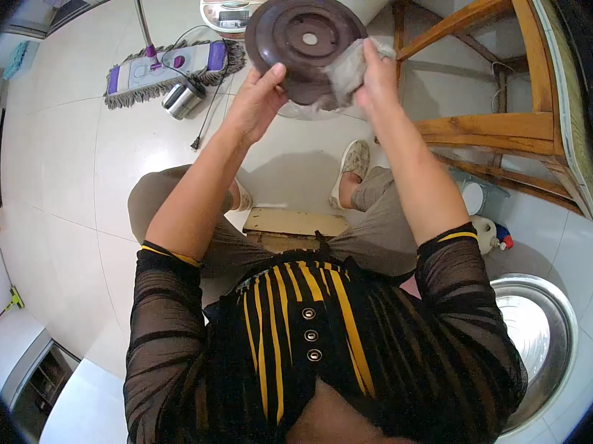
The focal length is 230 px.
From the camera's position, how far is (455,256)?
0.745 ft

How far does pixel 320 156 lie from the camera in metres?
0.72

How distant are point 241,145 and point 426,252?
0.985 feet

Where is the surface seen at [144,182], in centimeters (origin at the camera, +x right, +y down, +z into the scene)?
(-25.7, -6.6, 31.7)

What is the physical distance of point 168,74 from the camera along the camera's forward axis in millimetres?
556

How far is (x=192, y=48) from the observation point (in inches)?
21.08

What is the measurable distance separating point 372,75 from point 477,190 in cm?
73.1

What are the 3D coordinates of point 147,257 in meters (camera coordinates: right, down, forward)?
(-0.198, 0.048, 0.253)

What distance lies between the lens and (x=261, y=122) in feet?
0.95

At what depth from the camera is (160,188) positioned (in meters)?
0.33

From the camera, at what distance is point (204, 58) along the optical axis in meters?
0.55

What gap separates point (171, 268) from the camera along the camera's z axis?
25.8 centimetres

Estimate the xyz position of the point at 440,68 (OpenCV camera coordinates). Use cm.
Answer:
(56.4, -59.8, 59.8)

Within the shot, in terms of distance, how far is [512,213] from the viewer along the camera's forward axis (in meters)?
0.68
